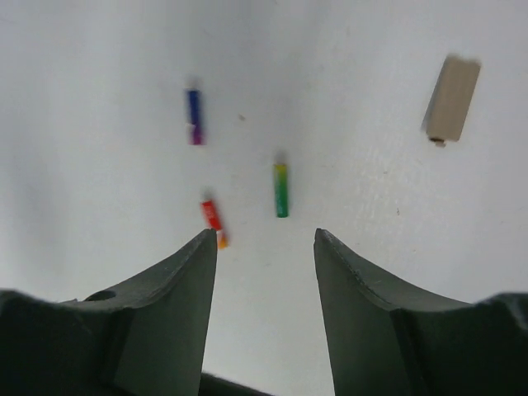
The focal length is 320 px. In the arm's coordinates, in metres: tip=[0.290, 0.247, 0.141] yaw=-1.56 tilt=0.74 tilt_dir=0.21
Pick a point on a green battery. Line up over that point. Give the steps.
Green battery: pixel (279, 168)
Where the gripper would land: (292, 196)
Gap right in the picture: about -0.011 m
Gap up in the picture: about 0.023 m
Picture right, in the arm's axes = (cos(yaw), sin(yaw)) = (cos(-1.56), sin(-1.56)) = (0.011, -1.000)
Picture up, in the arm's axes = (-sin(yaw), cos(yaw)) = (1.000, 0.011)
Move = gap right * picture right + gap up * picture up = -0.011 * (0.011, -1.000) + 0.023 * (1.000, 0.011) = (0.023, 0.011) m
Target = tip + move = (0.290, 0.247) + (0.023, 0.011) = (0.313, 0.258) m
Distance to move = sqrt(0.023^2 + 0.011^2) = 0.025 m
Already lined up (within 0.02 m)? 0.025 >= 0.02, so no
